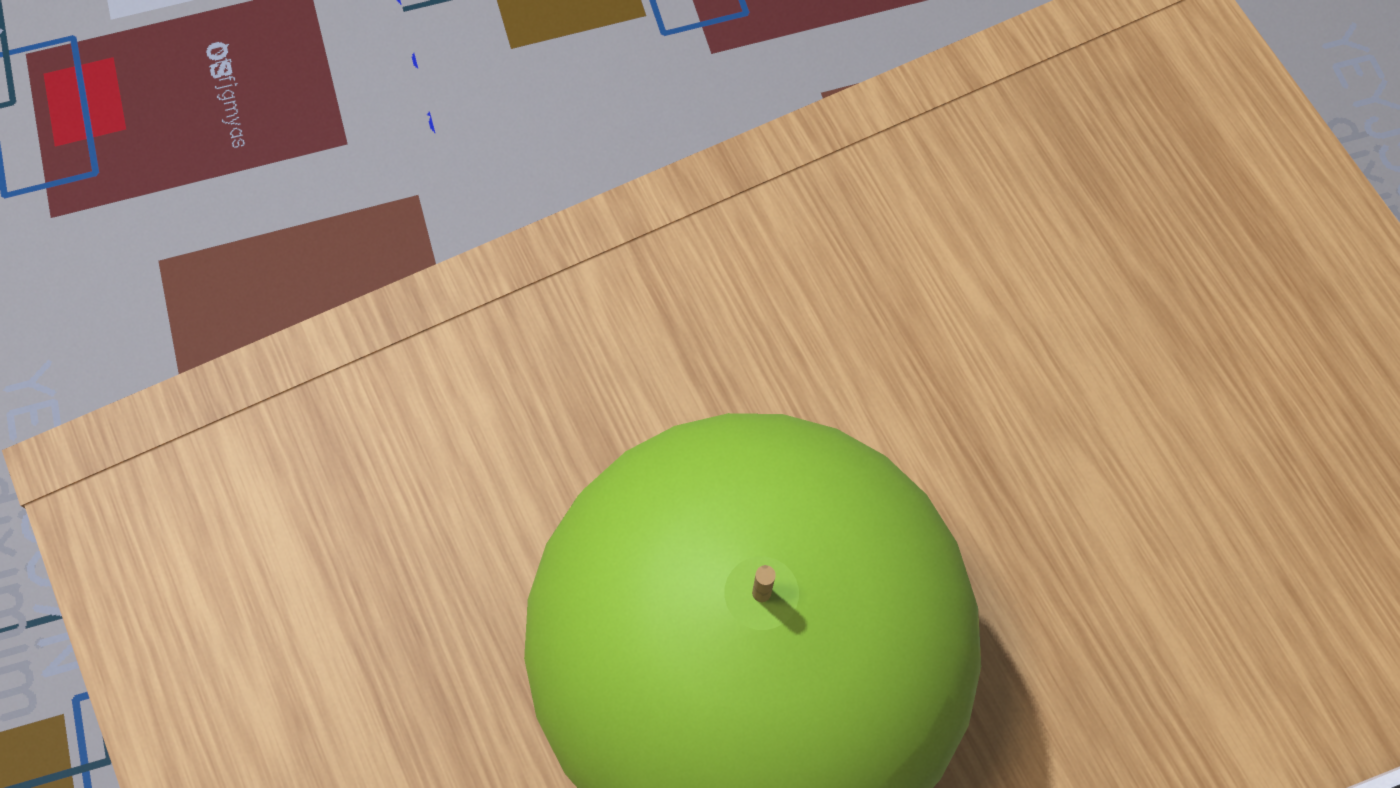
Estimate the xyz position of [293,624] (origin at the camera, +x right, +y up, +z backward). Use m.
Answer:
(-0.071, -0.040, -0.247)

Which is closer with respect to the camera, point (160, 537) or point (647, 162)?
point (160, 537)

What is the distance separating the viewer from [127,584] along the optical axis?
0.249m

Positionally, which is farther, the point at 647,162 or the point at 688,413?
the point at 647,162

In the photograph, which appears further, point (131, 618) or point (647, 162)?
point (647, 162)

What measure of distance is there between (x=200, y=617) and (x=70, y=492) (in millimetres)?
35

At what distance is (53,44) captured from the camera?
2.747 ft

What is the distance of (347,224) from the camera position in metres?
0.797

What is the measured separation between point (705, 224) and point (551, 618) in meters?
0.102

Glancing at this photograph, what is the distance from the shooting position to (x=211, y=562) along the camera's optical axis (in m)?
0.251

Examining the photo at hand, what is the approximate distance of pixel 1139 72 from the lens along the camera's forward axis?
28.8 cm

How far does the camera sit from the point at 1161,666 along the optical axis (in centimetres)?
24.6

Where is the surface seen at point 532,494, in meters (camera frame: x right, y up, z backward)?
(-0.030, -0.018, -0.256)

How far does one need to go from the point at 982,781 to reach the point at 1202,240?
0.113 metres

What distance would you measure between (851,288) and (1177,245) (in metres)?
0.064

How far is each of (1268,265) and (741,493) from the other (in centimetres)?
13.6

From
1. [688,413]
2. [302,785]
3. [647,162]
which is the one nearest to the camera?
[302,785]

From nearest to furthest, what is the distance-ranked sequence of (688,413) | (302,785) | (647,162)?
(302,785) < (688,413) < (647,162)

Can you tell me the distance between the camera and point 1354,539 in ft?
0.832

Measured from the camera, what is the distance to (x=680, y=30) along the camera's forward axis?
0.844 metres

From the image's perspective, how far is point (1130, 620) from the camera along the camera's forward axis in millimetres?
248

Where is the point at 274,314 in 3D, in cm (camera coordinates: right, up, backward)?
(-23.3, 4.4, -77.8)
